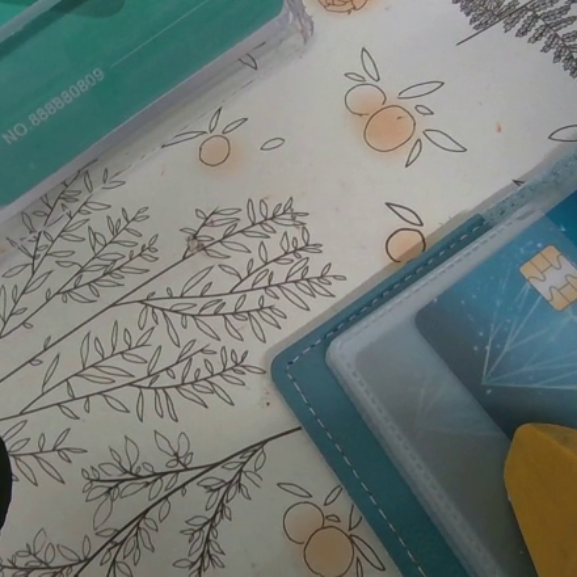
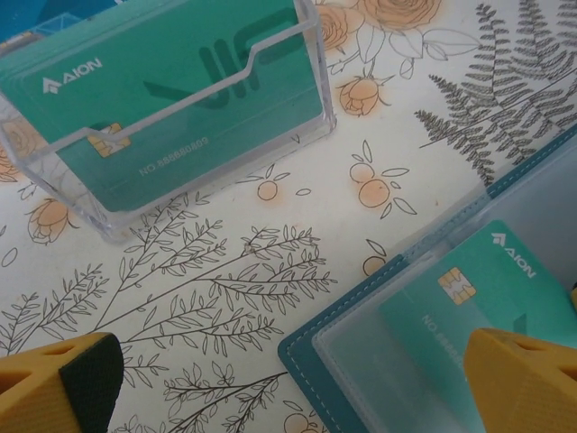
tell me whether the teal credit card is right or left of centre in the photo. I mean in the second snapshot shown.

Right.

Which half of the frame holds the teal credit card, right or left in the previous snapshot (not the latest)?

Right.

